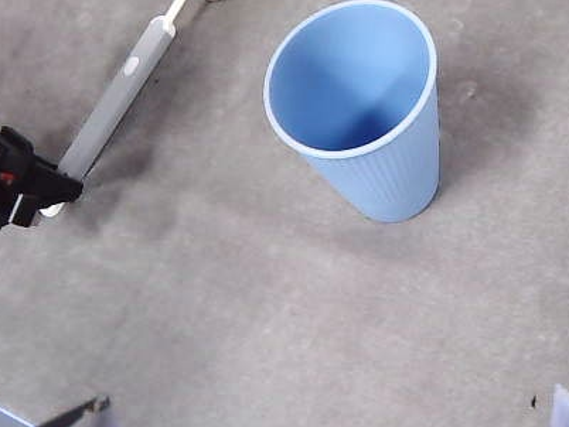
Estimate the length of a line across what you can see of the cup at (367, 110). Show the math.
True size ≈ 8.0 cm
Endpoints: (265, 110), (438, 110)
Size in pixels = 438 - 265 = 173 px
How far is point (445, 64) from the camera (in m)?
0.407
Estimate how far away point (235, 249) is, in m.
0.408
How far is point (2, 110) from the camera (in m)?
0.504
